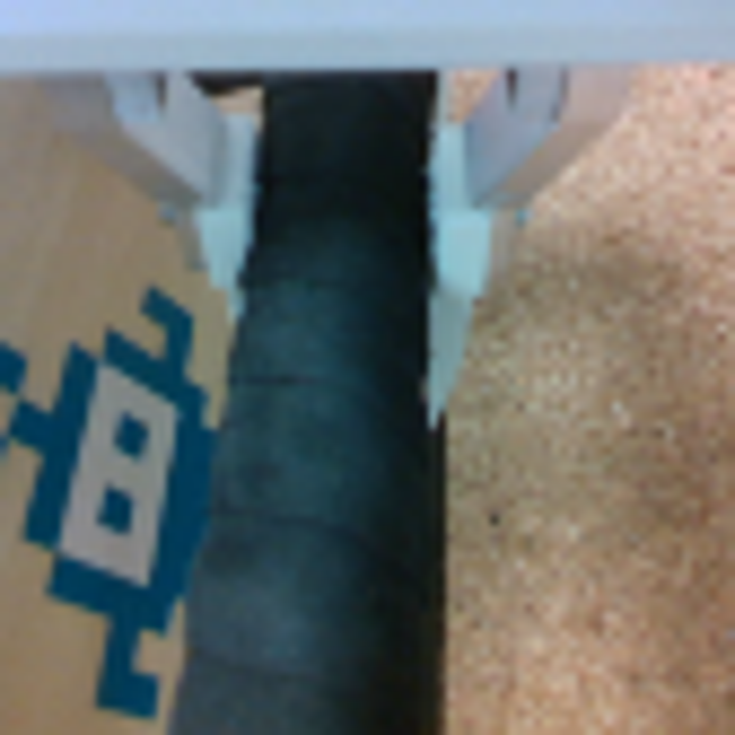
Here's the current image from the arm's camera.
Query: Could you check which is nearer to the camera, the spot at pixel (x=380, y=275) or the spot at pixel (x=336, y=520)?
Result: Weighing the spot at pixel (x=380, y=275) against the spot at pixel (x=336, y=520) for camera distance, the nearer is the spot at pixel (x=336, y=520).
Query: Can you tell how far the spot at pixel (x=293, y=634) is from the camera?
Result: Relative to the camera, the spot at pixel (x=293, y=634) sits at a depth of 4.6 inches.
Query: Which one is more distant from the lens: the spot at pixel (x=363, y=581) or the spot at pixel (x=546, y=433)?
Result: Out of the spot at pixel (x=363, y=581) and the spot at pixel (x=546, y=433), the one further from the camera is the spot at pixel (x=546, y=433).
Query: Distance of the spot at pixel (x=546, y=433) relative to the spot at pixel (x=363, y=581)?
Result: The vector from the spot at pixel (x=363, y=581) to the spot at pixel (x=546, y=433) has a length of 6.6 inches.
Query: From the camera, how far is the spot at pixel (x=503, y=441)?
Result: The image puts the spot at pixel (x=503, y=441) at a depth of 11.2 inches.
